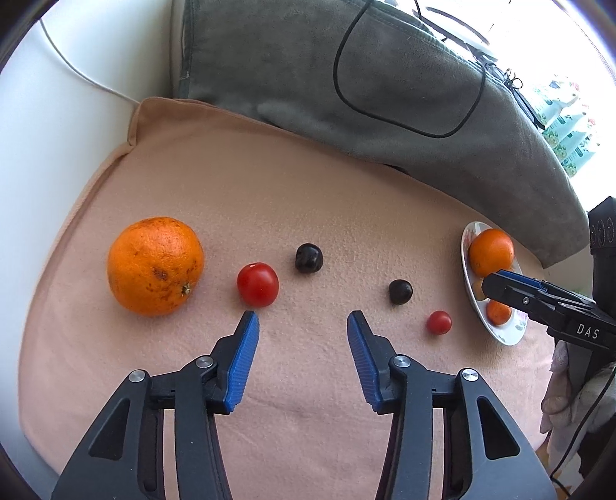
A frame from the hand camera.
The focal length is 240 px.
The true width of the red tomato at x=257, y=280 is 0.030 m.
In terms of distance to the camera, between the red tomato at x=257, y=280 and the grey cushion at x=260, y=59 the larger belongs to the grey cushion.
The depth of the tan cloth at x=257, y=191 is 0.225 m.
The distance from the camera to the big speckled orange at x=157, y=259 comes out to 0.117 m.
